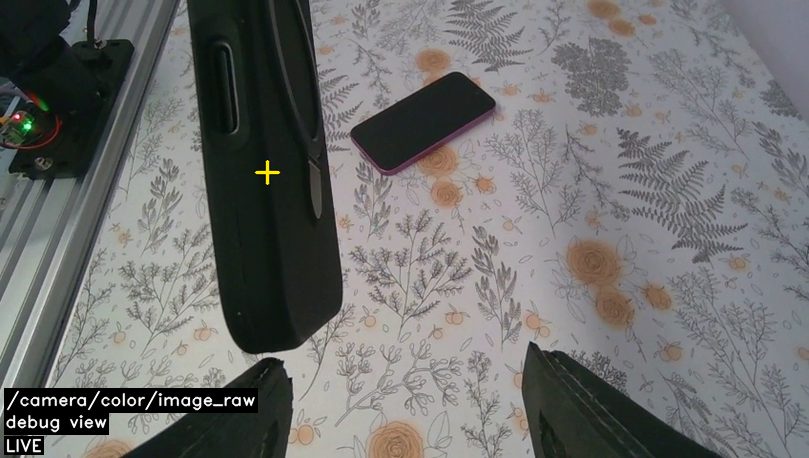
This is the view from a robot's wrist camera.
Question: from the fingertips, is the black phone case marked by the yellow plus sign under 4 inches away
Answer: yes

